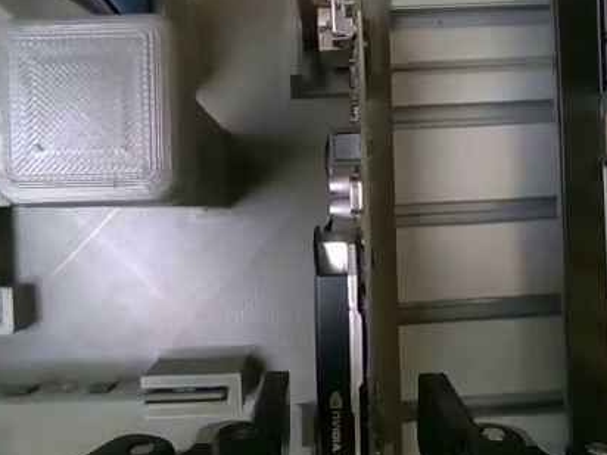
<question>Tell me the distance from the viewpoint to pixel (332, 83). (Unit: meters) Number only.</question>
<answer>0.216</answer>
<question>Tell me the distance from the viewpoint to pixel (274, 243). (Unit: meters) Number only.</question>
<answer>0.227</answer>
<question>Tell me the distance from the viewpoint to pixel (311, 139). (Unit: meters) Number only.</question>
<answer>0.225</answer>
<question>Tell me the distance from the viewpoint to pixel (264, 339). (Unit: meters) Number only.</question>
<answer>0.228</answer>
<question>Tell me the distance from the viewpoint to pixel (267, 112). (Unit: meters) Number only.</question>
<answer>0.225</answer>
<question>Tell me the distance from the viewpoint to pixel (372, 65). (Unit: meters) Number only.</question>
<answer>0.222</answer>
